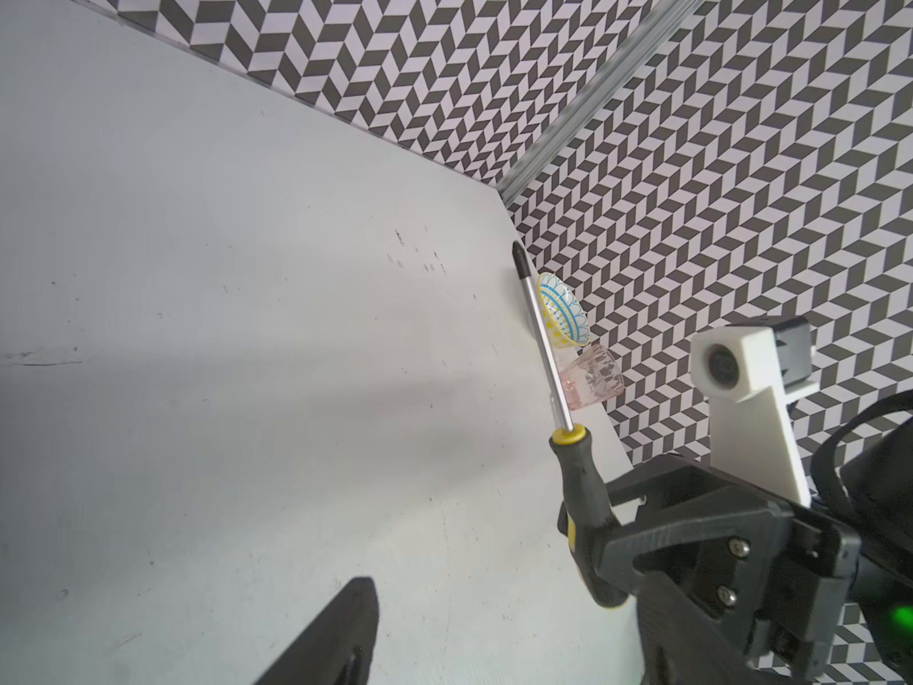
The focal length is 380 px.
- fingertips to the screwdriver seen at (592, 517) along approach axis: 0.060 m.
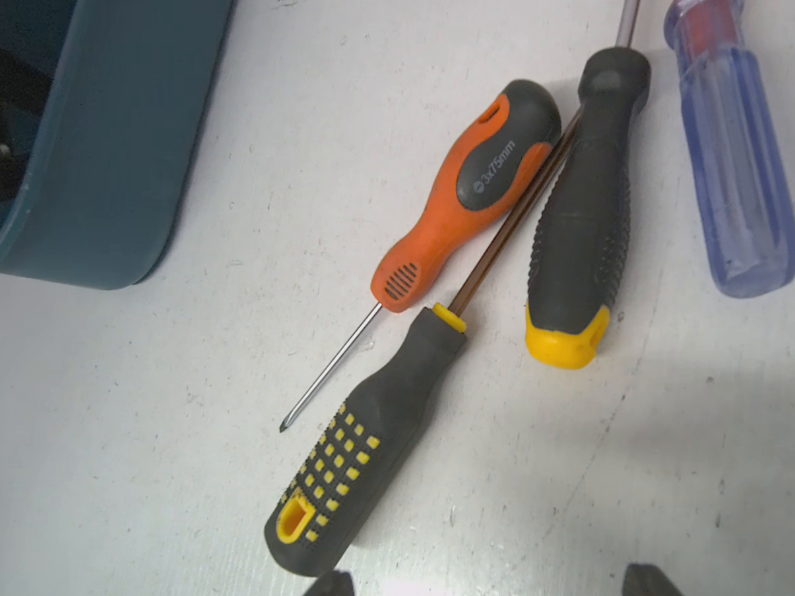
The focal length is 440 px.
- fingertips to the short orange screwdriver seen at (499, 151) along approach axis: 0.082 m.
